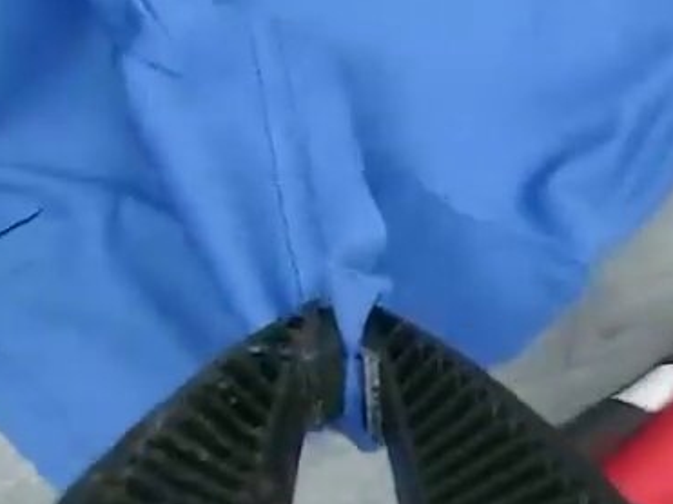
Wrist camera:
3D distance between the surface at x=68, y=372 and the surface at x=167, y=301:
0.034 meters
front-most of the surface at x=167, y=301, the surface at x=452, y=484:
The surface at x=452, y=484
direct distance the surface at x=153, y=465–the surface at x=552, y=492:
0.045 meters
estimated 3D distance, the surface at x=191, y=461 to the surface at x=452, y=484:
0.031 meters
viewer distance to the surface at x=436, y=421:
0.106 meters
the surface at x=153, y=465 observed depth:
0.098 meters
